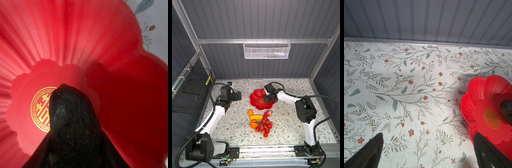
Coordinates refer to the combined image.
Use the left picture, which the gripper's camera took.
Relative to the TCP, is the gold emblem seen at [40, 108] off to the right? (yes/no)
no
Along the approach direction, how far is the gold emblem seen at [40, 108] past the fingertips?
Approximately 1.7 inches.
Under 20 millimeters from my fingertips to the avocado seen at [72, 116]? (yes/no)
no
